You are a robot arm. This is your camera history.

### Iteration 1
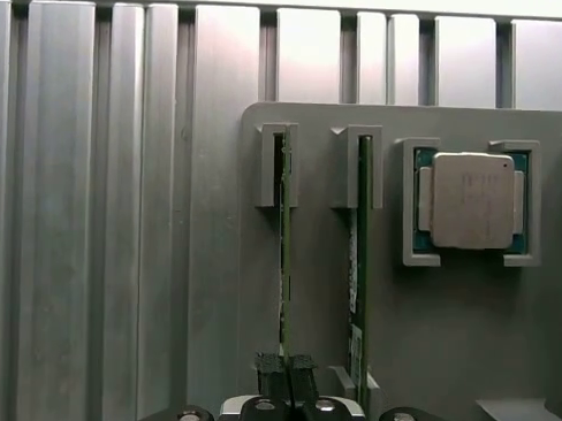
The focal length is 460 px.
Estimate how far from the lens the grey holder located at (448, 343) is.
~22.0 centimetres
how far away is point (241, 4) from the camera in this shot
~21.8 centimetres
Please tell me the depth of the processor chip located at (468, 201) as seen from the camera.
~20.6 centimetres

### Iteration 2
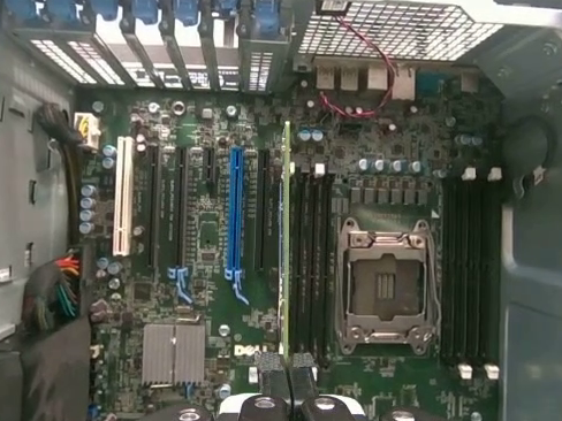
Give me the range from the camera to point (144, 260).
~33.4 centimetres
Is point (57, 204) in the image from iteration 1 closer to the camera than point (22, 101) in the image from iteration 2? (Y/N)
Y
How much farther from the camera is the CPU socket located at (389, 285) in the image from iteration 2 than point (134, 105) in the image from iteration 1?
13.5 centimetres

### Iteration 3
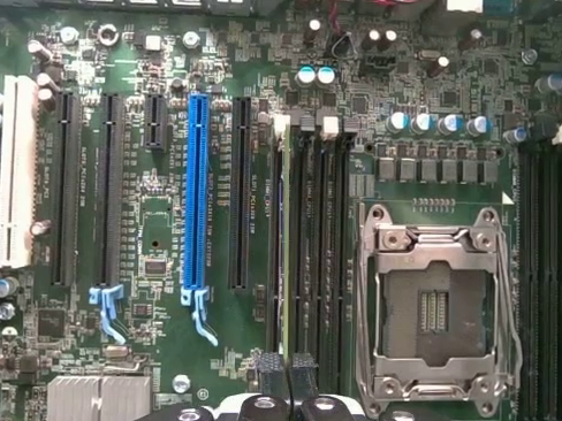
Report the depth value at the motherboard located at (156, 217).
~21.6 centimetres

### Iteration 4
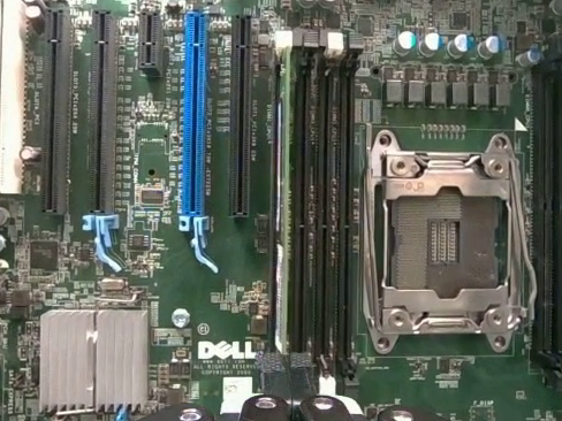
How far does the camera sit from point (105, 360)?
~19.4 centimetres

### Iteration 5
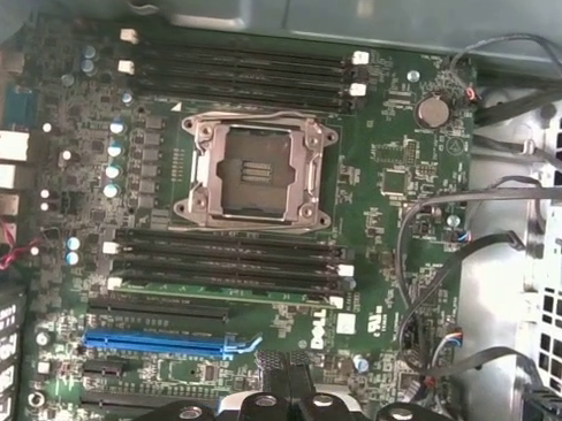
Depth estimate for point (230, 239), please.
~29.8 centimetres
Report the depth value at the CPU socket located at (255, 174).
~29.9 centimetres
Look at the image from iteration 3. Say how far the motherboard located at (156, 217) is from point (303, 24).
~12.0 centimetres
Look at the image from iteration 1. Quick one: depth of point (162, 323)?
~21.5 centimetres
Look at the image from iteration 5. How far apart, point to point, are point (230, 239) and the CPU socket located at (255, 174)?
~4.6 centimetres
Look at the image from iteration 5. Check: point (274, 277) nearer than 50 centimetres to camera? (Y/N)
Y
